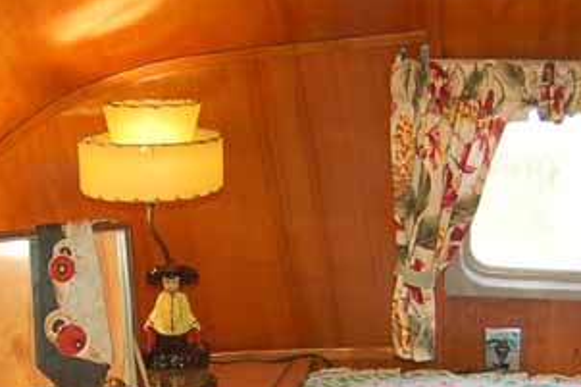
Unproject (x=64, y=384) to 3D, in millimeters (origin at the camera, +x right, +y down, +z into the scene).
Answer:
(-469, 396, 2002)

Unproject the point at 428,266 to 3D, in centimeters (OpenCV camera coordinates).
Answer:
(37, 20, 262)

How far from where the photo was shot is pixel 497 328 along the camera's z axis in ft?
8.96

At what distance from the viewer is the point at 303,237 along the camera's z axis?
274 centimetres

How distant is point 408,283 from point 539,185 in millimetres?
485

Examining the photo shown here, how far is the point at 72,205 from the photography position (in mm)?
2670

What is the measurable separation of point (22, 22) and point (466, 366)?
1.51 m

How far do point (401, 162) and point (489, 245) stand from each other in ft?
1.38

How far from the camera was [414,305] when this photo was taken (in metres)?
2.66

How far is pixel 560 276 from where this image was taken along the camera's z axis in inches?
108

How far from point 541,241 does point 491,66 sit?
0.57 metres

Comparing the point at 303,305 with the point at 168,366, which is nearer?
the point at 168,366

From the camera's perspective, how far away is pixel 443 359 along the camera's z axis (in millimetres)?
2766

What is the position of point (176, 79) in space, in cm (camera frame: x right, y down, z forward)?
(-31, -30, 262)

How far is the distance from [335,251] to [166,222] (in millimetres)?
481

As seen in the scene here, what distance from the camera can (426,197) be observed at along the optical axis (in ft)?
8.52

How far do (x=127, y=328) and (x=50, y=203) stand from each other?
70cm

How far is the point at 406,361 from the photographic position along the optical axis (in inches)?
109

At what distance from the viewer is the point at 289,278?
277 cm
